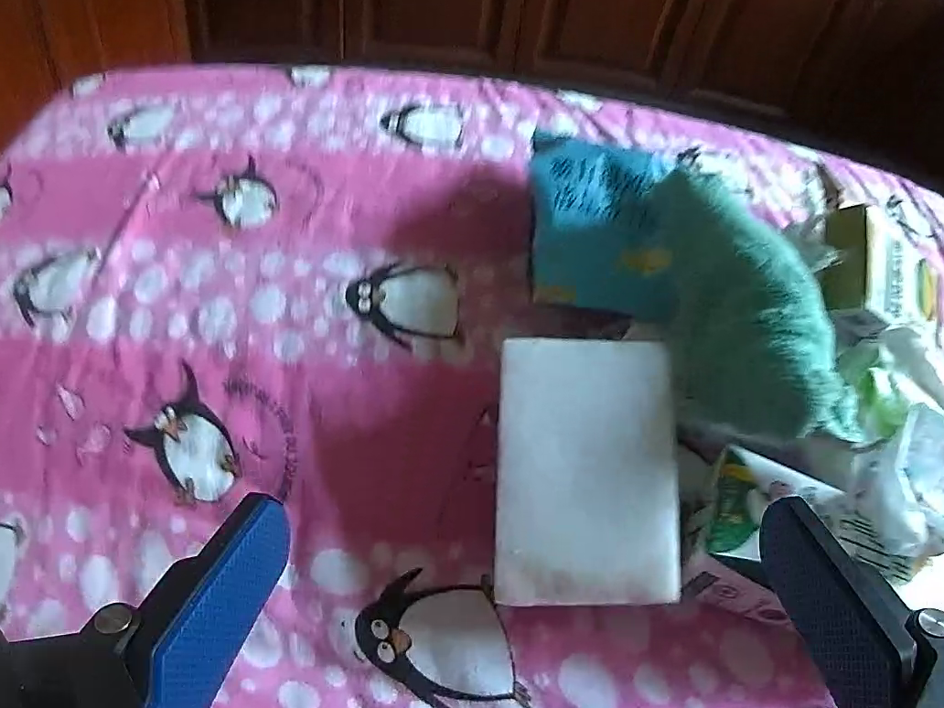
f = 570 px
A gripper closing on the white foam block seen at (585, 430) needs an opening of about 2 inches.
